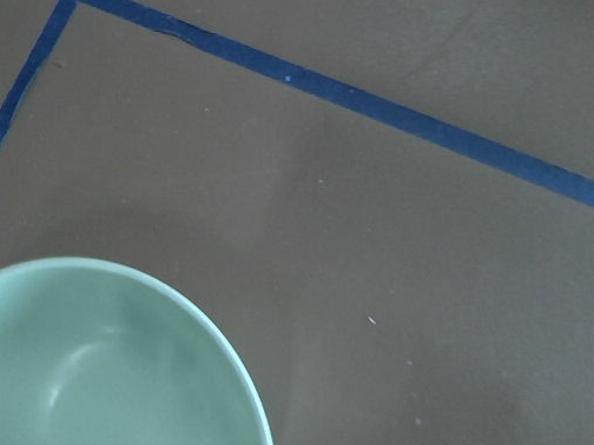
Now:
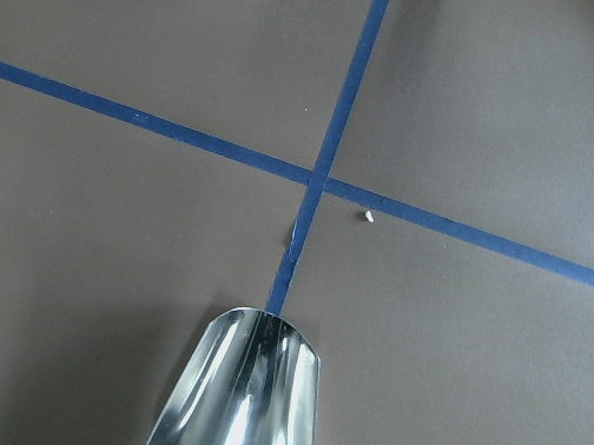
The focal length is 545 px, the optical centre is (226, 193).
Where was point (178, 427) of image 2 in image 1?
out of view
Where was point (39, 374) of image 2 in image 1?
out of view
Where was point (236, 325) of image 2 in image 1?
out of view
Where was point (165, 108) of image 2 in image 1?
out of view
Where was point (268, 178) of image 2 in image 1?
out of view
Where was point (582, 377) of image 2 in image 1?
out of view
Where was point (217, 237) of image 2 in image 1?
out of view
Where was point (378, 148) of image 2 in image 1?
out of view
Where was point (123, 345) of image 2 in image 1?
out of view
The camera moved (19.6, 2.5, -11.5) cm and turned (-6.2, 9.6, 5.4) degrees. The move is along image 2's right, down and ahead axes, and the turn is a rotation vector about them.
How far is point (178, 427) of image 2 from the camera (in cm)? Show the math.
Same point in image 1: out of view, so can't triangulate
Depth by eye: about 30.9 cm
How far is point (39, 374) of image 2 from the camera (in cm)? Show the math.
Same point in image 1: out of view, so can't triangulate
Depth by eye: about 33.6 cm
